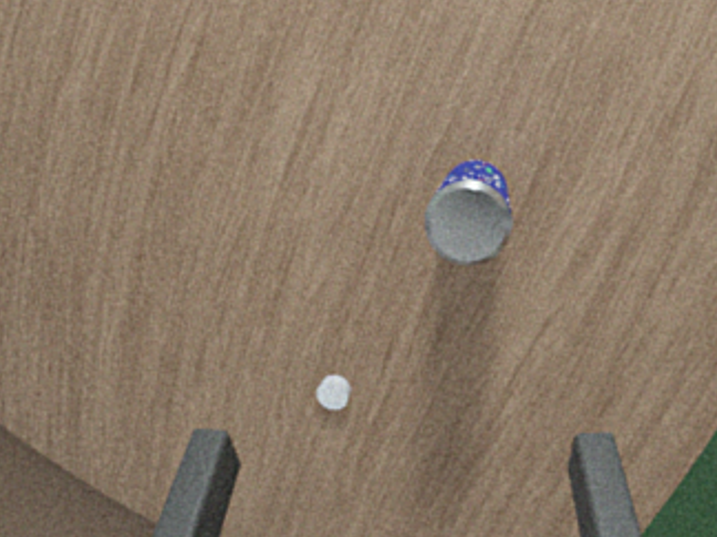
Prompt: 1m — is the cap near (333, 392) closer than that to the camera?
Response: yes

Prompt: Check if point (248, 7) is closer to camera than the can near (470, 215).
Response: no

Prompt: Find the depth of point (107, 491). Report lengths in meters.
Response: Close to 0.674m.

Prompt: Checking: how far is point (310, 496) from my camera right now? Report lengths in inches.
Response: The camera is 23.2in from point (310, 496).

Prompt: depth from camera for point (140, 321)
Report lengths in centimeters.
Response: I'd estimate 57.4cm.

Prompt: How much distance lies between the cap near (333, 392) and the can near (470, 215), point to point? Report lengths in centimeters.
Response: Straight line: 26.1cm.

